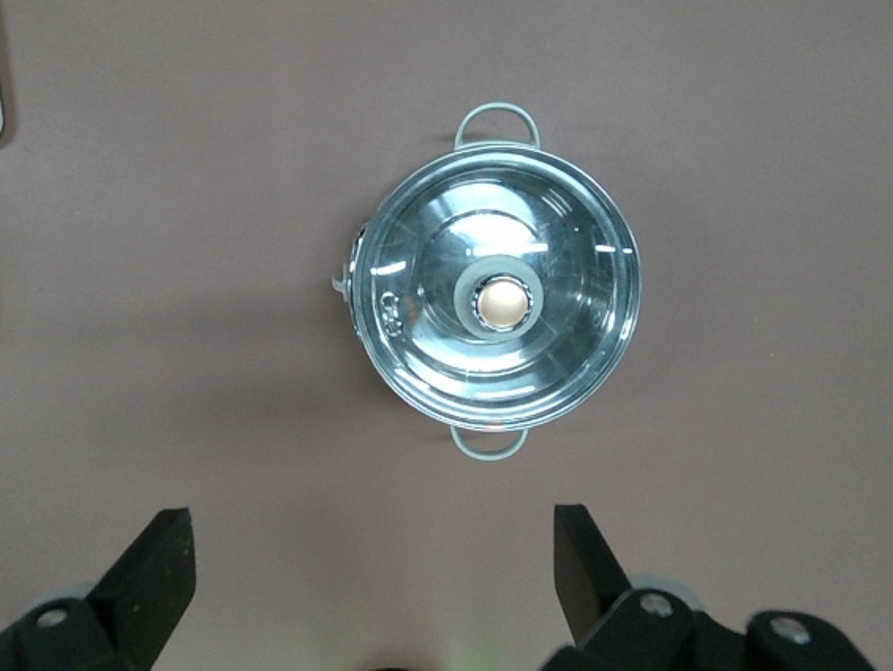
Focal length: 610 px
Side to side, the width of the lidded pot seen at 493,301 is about 0.242 m.
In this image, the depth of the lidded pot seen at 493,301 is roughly 0.459 m.
